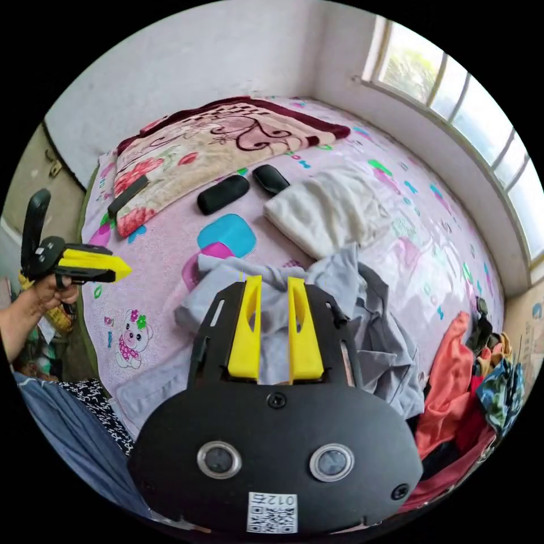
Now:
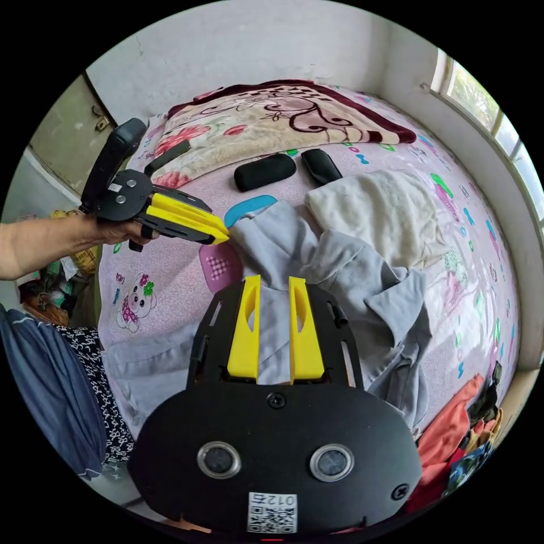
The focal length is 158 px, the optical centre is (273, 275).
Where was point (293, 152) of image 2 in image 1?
[244, 170]
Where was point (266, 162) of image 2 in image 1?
[224, 185]
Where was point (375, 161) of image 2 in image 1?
[316, 163]
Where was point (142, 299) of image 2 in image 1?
[138, 333]
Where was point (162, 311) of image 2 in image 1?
[161, 338]
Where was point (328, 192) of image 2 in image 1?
[281, 200]
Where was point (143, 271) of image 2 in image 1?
[131, 307]
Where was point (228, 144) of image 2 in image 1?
[185, 174]
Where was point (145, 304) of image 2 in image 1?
[142, 337]
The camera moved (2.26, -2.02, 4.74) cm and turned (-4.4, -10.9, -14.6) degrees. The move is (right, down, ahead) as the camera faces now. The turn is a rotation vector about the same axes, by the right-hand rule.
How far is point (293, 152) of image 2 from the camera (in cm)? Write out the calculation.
Same point in image 1: (244, 170)
Lens distortion: too large to triangulate
Estimated depth: about 39.7 cm
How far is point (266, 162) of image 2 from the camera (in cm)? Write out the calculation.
Same point in image 1: (224, 185)
Lens distortion: too large to triangulate
Estimated depth: about 34.2 cm
